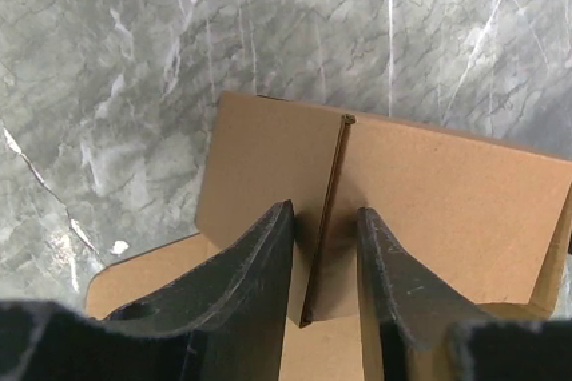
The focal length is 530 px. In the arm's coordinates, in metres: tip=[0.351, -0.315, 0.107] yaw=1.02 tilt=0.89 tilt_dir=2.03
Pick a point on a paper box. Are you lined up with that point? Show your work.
Paper box: pixel (481, 207)
Where the gripper would land if it went straight down: (323, 216)
Error right in the picture ≈ 0.058 m
Error up in the picture ≈ -0.004 m
Picture right, in the arm's axes = (cos(yaw), sin(yaw)) = (cos(1.02), sin(1.02)) = (0.523, 0.852)
Picture up, in the arm's axes = (-sin(yaw), cos(yaw)) = (-0.852, 0.523)
Move = error right · picture right + error up · picture up = 0.058 · (0.523, 0.852) + (-0.004) · (-0.852, 0.523) = (0.034, 0.047) m
Target = tip + move = (0.351, -0.315) + (0.034, 0.047) = (0.385, -0.268) m
Distance to move = √(0.034² + 0.047²) = 0.058 m
Lined up (within 0.02 m)? 0.058 ≥ 0.02, so no
